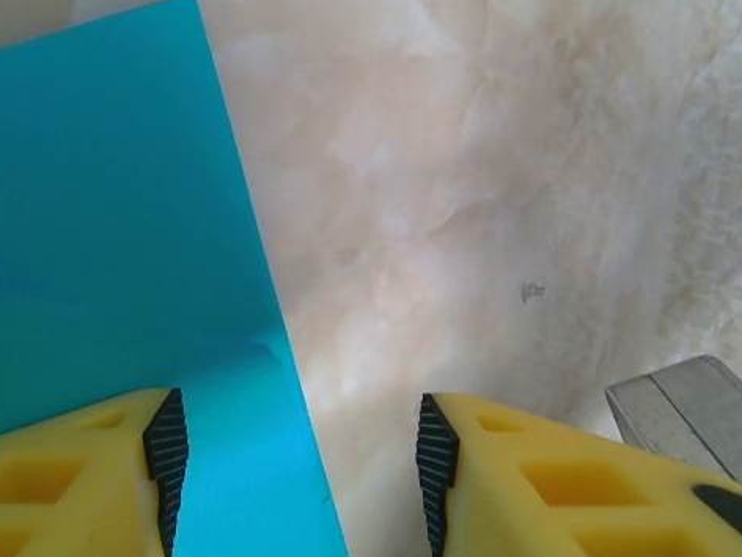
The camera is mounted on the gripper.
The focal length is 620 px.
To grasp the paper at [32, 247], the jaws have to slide left.
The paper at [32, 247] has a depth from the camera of 7.7 cm.
